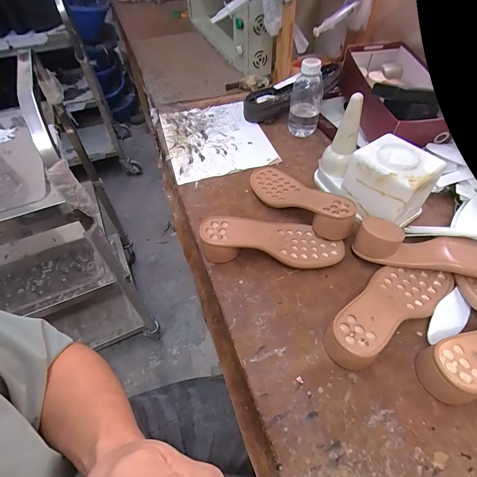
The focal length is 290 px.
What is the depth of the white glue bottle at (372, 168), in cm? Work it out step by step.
Edge pixels: (333, 137), (422, 209)
True size ≈ 19.5 cm
Size in the image = √((422 − 333)² + (209 − 137)²) = 114 px
Distance = focal length × true size ÷ size in the image = 290 × 19.5 ÷ 114 = 49.6 cm
